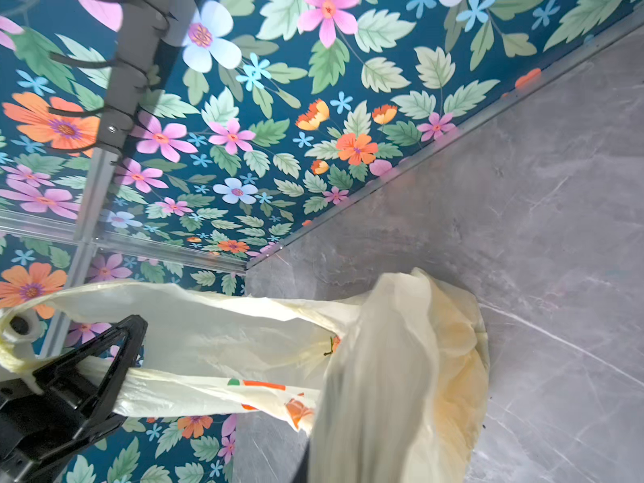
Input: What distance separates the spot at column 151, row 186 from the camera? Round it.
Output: approximately 56 cm
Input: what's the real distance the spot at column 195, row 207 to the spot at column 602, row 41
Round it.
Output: approximately 72 cm
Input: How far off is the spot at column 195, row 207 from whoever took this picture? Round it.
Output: approximately 63 cm
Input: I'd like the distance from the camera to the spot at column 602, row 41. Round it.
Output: approximately 30 cm
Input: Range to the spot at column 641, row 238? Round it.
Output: approximately 24 cm
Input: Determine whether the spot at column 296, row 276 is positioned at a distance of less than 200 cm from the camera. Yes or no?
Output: yes
